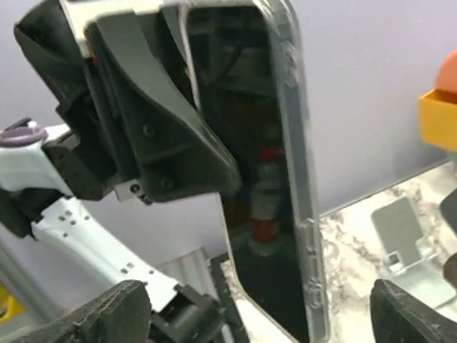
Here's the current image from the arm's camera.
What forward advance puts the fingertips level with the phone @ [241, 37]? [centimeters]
7.1 cm.
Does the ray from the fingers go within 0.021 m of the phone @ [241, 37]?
No.
